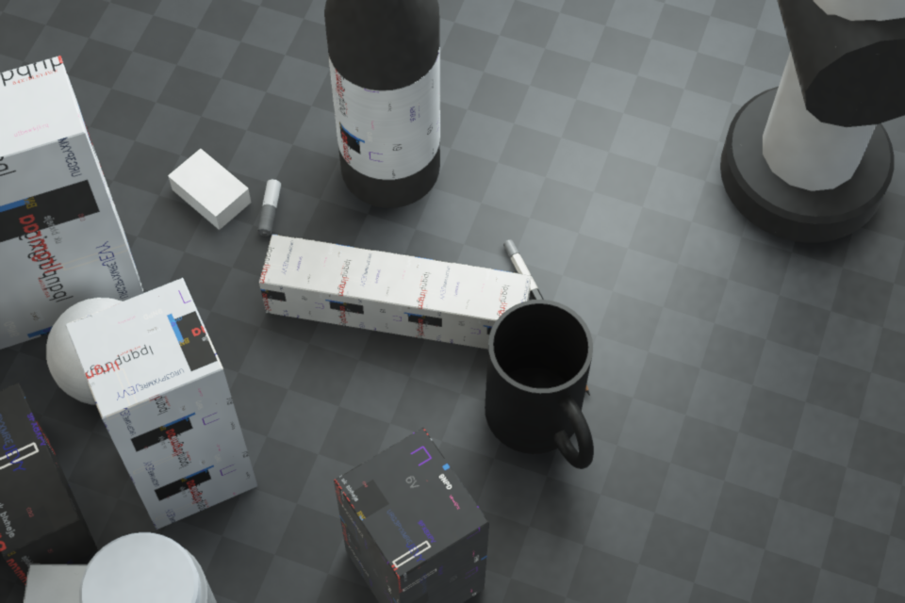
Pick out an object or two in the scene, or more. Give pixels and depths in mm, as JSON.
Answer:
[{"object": "box", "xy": [386, 291], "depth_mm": 1070}, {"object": "block", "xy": [209, 188], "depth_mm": 1141}]

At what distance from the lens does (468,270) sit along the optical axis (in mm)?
1078

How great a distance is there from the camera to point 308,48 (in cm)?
122.7

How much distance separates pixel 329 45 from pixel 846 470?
1.501 feet

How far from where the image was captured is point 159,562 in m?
0.907

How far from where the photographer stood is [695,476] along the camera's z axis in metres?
1.057

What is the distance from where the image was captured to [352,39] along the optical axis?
3.247 feet

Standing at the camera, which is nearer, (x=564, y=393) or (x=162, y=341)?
(x=162, y=341)

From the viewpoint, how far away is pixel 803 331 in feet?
3.643

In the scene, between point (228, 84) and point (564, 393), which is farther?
point (228, 84)

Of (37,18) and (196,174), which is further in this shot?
(37,18)

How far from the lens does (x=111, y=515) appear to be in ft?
3.417

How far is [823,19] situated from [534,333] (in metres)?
0.278

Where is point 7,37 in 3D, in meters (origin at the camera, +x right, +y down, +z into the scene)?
(-0.358, -0.212, 1.231)

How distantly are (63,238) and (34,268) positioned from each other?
3.6 cm

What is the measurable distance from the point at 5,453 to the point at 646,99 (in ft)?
1.816

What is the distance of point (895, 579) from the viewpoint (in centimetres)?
102.3

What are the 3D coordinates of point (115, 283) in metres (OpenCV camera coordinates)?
(-0.237, -0.013, 1.080)
